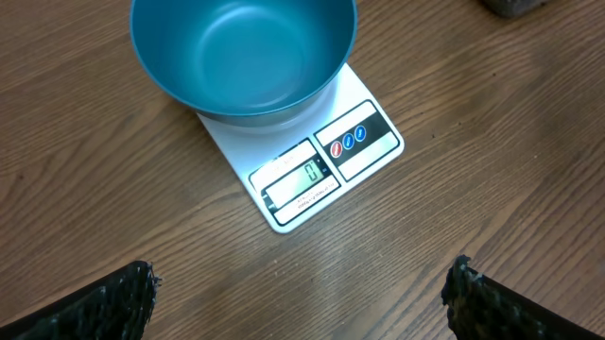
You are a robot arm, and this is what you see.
Looking at this photo, what's the depth of the blue bowl located at (240,57)? Answer in inches. -> About 11.2 in.
i need the depth for the scale located at (283,158)
Answer in inches. -> About 11.1 in.
Which one is more in the foreground, the spot at pixel (109,302) or the spot at pixel (104,224)? -> The spot at pixel (109,302).
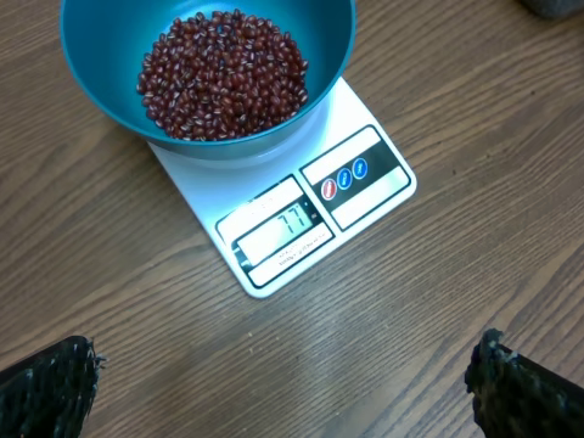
Looking at this photo, what's the depth of the white scale located at (366,134)? Answer in inches. -> About 11.7 in.
i need the depth for the spot at pixel (341,219)
Answer in inches. -> About 11.3 in.
Which one is more in the foreground, the spot at pixel (486,138) or the blue bowl located at (93,73)? -> The blue bowl located at (93,73).
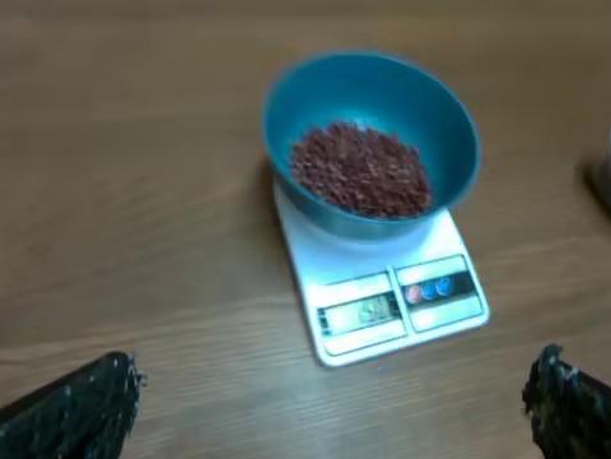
Looking at this photo, what's the depth of the bowl located at (446,121)? Answer in inches. -> About 13.6 in.
i need the depth for the spot at pixel (340,174)
Answer in inches. -> About 13.5 in.
Which one is more in the foreground, the spot at pixel (343,439) or the spot at pixel (290,262)? -> The spot at pixel (343,439).
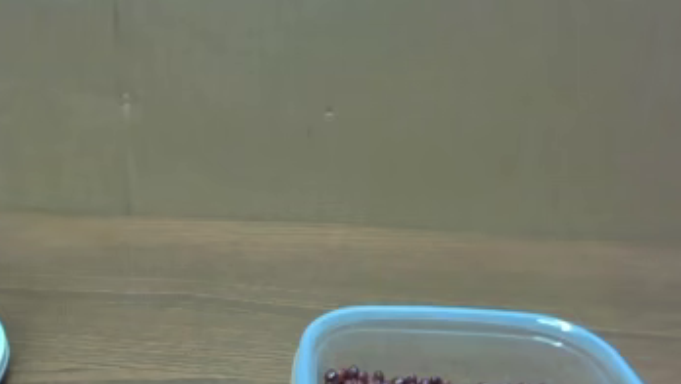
Looking at this photo, what's the depth of the cardboard wall located at (404,46)? Answer in inches. -> About 22.8 in.
i need the depth for the spot at pixel (179,253)
Answer in inches. -> About 21.7 in.
